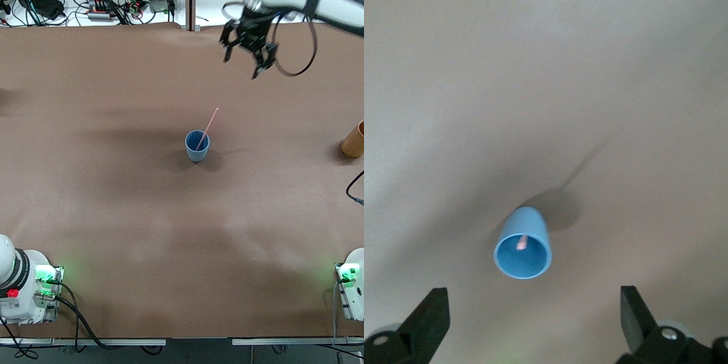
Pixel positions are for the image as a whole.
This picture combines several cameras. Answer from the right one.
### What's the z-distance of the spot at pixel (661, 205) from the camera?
19.7 inches

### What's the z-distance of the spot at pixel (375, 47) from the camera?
15.6 inches

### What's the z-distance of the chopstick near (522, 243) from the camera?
18.6 inches

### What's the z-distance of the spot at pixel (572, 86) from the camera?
16.6 inches

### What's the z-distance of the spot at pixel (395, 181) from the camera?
18.6 inches

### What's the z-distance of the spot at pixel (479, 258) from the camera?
21.0 inches

